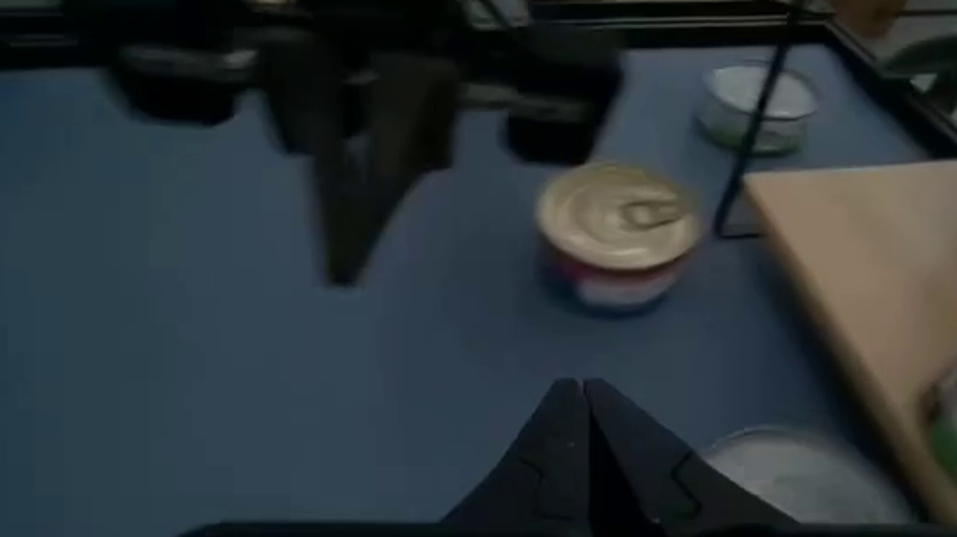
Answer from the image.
Would a ruler show the red-sided tin located at column 617, row 217 as wider than 40 millimetres? Return JSON. Answer: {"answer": true}
Distance of the red-sided tin located at column 617, row 217 from the lens? Report lengths in mm. Return JSON. Answer: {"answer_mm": 307}
